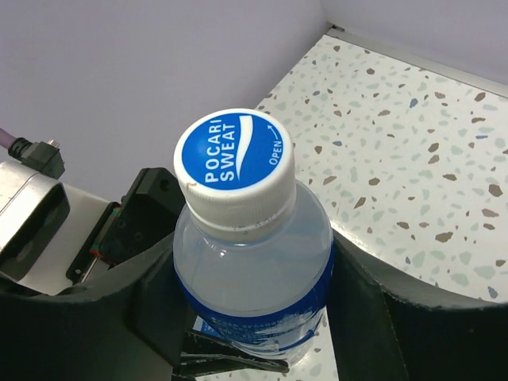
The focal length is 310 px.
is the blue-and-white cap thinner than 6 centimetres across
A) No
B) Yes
B
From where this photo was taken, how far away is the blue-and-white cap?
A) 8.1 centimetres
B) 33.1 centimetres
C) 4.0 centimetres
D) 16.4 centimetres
A
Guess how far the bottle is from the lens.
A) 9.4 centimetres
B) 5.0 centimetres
A
